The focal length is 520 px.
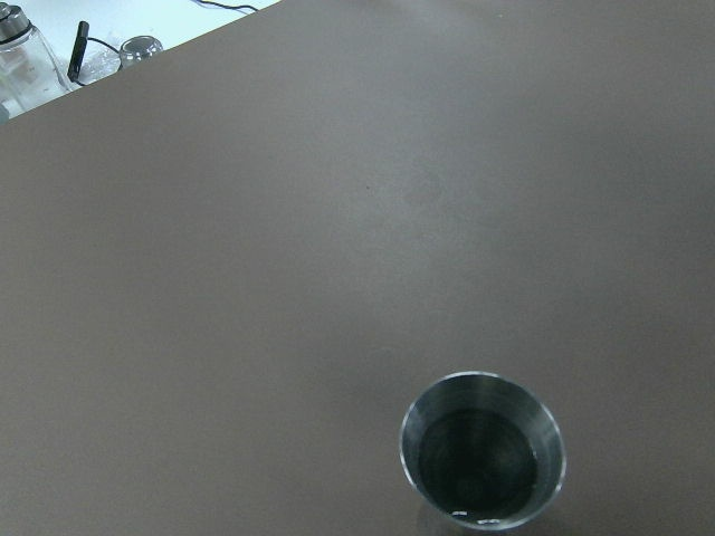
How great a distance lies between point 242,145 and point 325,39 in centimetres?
17.7

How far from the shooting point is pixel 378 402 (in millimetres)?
288

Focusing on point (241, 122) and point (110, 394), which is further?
point (241, 122)

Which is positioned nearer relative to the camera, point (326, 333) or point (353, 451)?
point (353, 451)

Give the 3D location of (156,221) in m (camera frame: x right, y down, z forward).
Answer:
(-0.153, -0.037, 0.395)

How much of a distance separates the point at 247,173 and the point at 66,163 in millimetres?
168

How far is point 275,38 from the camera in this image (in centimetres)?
54.9

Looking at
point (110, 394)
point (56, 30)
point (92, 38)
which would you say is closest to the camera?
point (110, 394)

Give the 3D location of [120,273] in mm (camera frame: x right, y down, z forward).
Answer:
(-168, 1, 366)

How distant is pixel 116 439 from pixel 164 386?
3.7cm

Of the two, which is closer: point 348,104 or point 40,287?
point 40,287

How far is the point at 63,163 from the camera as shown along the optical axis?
45.1 centimetres

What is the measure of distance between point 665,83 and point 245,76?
38.0 cm

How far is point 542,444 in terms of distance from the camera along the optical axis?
0.161 metres

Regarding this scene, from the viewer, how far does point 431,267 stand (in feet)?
1.125

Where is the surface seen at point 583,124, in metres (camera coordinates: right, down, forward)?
(0.181, -0.118, 0.417)

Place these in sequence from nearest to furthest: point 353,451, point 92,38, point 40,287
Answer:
1. point 353,451
2. point 40,287
3. point 92,38

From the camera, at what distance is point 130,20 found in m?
0.843

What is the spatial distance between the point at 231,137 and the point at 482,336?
0.913 ft

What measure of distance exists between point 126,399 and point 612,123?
406mm

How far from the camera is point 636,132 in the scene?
1.331ft

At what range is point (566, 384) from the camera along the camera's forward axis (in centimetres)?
28.4

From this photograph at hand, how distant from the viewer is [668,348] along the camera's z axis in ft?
0.955
